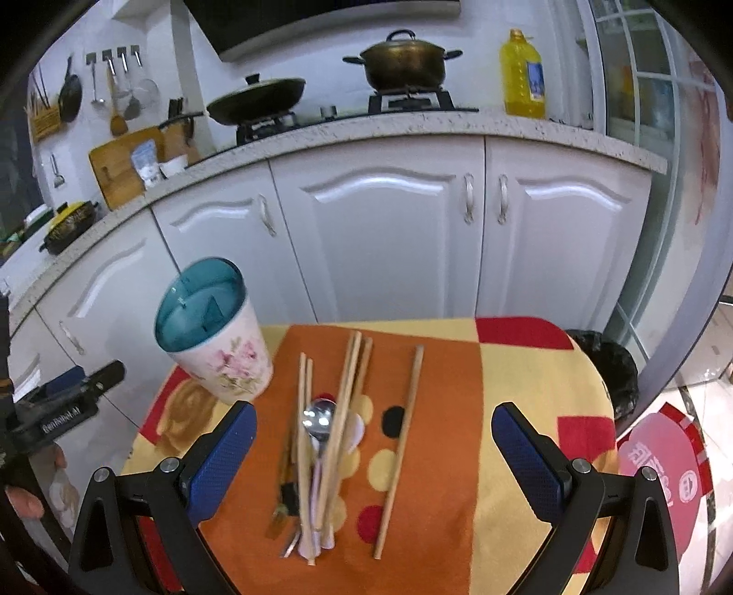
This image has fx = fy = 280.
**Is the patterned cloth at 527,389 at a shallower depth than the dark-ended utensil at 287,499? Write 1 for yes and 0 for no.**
0

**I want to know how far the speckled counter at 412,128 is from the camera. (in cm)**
40.4 centimetres

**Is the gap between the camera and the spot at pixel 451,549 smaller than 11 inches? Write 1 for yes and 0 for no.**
1

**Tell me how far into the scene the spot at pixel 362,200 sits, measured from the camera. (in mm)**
544 millimetres

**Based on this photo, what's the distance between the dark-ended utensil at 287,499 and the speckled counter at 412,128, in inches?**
22.1 inches

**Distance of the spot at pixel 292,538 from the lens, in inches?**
7.5 inches

